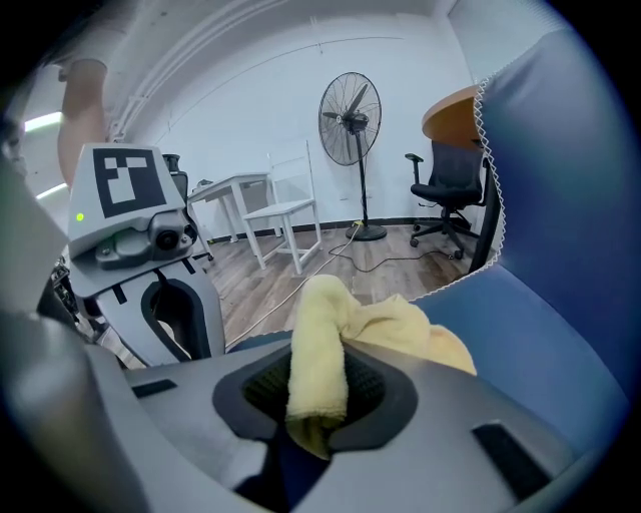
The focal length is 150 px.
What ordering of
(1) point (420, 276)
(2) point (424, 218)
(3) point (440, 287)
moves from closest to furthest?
(3) point (440, 287)
(1) point (420, 276)
(2) point (424, 218)

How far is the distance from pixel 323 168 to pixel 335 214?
1.674 ft

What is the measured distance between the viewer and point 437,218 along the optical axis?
1397 mm

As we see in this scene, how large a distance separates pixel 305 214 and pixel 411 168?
123.2 cm

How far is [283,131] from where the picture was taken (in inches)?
49.57

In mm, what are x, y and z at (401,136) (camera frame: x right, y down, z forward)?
(761, -1189, 1086)

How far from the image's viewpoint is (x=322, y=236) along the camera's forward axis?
153.6cm

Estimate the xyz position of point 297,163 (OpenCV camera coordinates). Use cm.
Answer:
(-16.6, -72.2, 98.5)

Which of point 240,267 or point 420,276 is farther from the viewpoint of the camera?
point 240,267

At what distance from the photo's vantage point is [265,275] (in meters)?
1.063

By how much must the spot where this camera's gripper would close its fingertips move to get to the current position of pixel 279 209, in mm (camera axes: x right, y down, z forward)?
(-233, -362, 741)

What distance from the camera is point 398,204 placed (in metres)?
1.444

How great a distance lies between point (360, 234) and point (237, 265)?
3.796 ft

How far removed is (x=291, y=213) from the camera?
84.3cm

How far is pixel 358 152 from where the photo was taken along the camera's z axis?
1.068 metres

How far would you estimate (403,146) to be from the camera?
113.4cm

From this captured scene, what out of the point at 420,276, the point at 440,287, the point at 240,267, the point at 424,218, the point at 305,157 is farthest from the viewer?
the point at 424,218

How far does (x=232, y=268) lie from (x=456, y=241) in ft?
5.985

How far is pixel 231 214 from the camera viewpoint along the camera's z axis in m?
1.862

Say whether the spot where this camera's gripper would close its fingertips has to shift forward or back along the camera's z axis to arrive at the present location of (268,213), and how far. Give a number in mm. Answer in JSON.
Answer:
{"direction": "forward", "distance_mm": 738}

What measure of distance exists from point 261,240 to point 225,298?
1.021 m

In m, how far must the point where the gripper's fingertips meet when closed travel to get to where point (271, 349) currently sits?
0.033

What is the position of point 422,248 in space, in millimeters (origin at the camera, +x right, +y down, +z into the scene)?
(785, -104, 1039)

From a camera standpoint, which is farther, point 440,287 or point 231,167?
point 231,167

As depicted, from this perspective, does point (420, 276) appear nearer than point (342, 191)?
Yes

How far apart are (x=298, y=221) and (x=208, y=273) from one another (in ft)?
3.696

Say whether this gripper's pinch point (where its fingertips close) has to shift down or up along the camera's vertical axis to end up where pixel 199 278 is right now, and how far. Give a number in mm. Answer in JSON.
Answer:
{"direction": "up", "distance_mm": 39}
